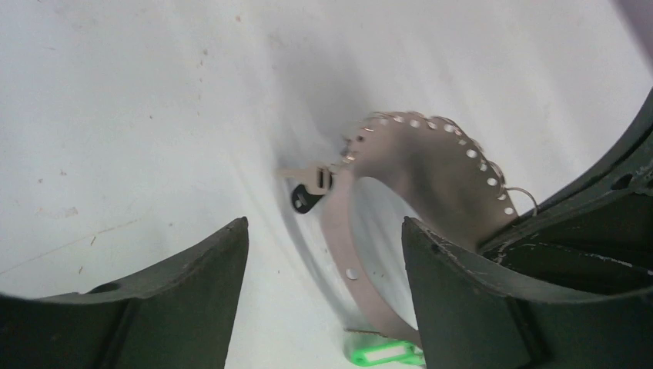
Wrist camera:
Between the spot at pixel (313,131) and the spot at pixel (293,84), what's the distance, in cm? about 4.7 cm
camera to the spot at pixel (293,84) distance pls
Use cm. about 29.4 cm
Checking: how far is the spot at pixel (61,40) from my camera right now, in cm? about 24.2 cm
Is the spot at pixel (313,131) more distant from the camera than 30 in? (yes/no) no
